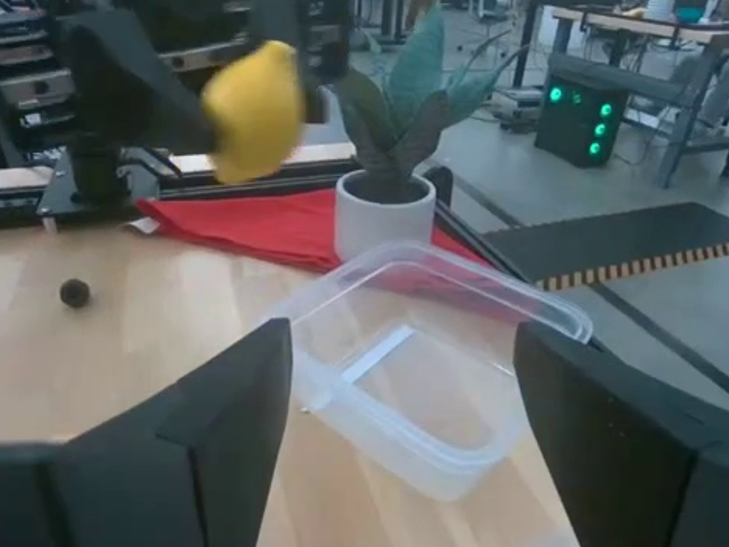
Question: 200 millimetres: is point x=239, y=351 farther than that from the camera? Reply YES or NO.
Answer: NO

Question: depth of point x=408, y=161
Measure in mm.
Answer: Approximately 462 millimetres

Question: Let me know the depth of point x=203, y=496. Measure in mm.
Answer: Approximately 62 millimetres

